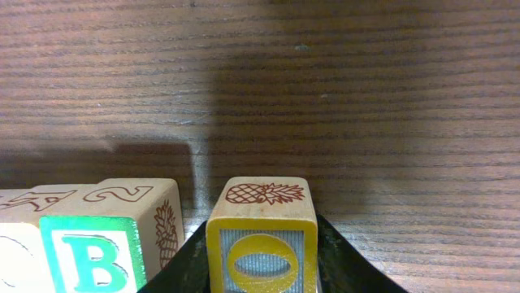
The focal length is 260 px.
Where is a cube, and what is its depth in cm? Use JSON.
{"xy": [262, 225], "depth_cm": 7.3}
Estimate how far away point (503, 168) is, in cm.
8.8
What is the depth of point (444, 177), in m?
0.091
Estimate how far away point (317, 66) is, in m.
0.086
